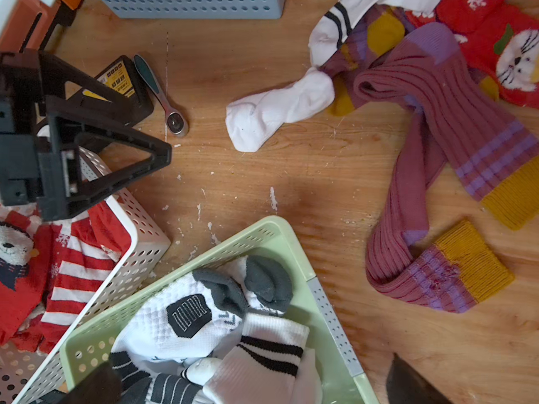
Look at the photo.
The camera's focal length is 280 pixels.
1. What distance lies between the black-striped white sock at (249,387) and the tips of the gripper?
It measures 17.8 cm.
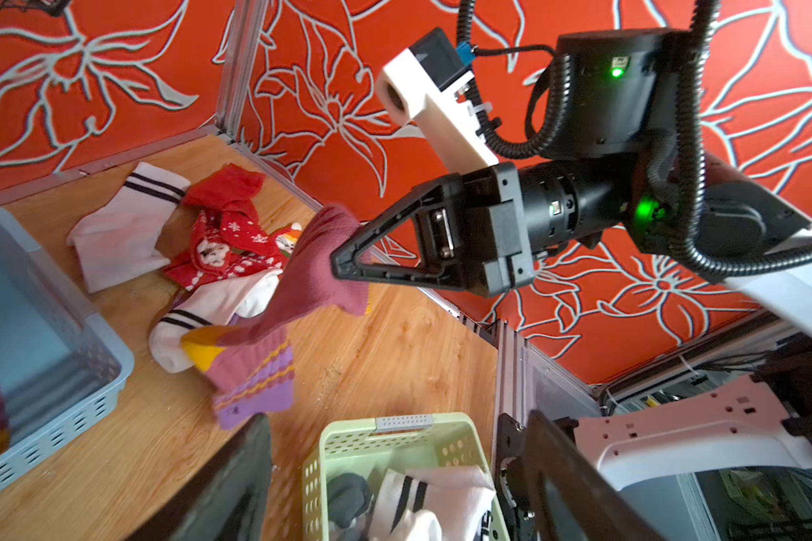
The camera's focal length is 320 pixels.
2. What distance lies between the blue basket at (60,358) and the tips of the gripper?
It measures 39.9 cm.
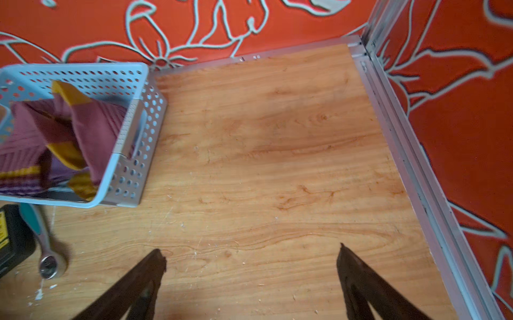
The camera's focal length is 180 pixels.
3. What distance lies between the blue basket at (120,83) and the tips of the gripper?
It measures 37.3 cm.
